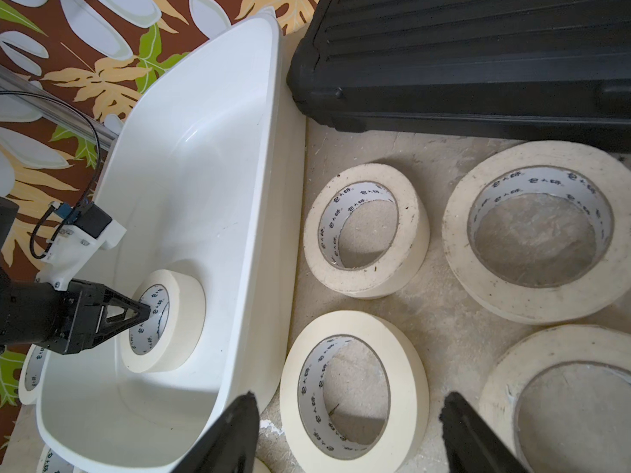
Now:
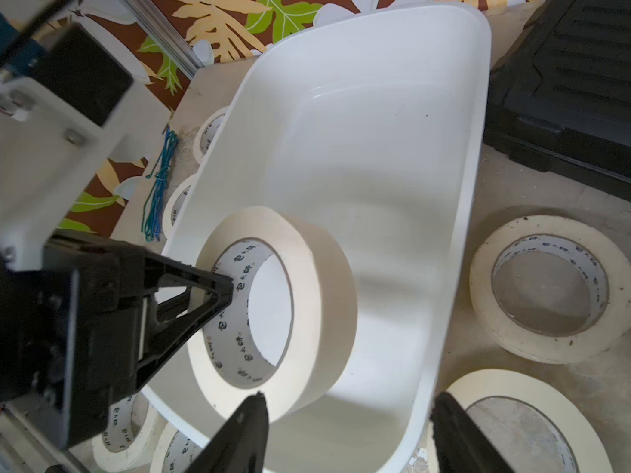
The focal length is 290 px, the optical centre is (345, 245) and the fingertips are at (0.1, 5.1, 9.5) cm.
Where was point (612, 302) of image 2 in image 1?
[401, 221]
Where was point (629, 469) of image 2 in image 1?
[451, 367]
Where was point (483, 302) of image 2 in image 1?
[313, 260]
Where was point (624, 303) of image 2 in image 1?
[410, 219]
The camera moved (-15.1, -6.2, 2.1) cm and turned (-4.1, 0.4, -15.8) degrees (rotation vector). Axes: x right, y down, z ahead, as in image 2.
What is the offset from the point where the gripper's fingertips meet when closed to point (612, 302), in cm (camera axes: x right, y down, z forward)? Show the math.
In image 1: (401, 221)
Lens distortion: small
Corrected for the turn = (401, 221) rotated by (4.1, -0.4, 15.8) degrees = (407, 216)
Parallax in x = 407 - 612 = -205 px
Pixels from centre = 407 - 345 = 62 px
Depth = (focal length * move right - pixels from centre * move ahead) / parallax = (290 * (-15.1) - 62 * 2.1) / (-205) = (-4379 - 130.2) / (-205) = -4509.2 / (-205) = 22.0 cm
Right of the camera: about 20.3 cm
Down from the camera: about 4.0 cm
From the fingertips = (right, down, depth) - fingertips = (20.3, 4.0, 22.0) - (0.1, 5.1, 9.5) = (20.2, -1.1, 12.5) cm
Between the fingers? no
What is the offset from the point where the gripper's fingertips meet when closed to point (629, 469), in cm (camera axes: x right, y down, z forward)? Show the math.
In image 1: (451, 367)
Lens distortion: small
Corrected for the turn = (451, 367) rotated by (4.1, -0.4, 15.8) degrees = (412, 366)
Parallax in x = 412 - 629 = -217 px
Pixels from centre = 412 - 345 = 67 px
Depth = (focal length * move right - pixels from centre * move ahead) / parallax = (290 * (-15.1) - 67 * 2.1) / (-217) = (-4379 - 140.7) / (-217) = -4519.7 / (-217) = 20.8 cm
Right of the camera: about 20.4 cm
Down from the camera: about 15.1 cm
From the fingertips = (right, down, depth) - fingertips = (20.4, 15.1, 20.8) - (0.1, 5.1, 9.5) = (20.3, 10.0, 11.3) cm
Between the fingers? no
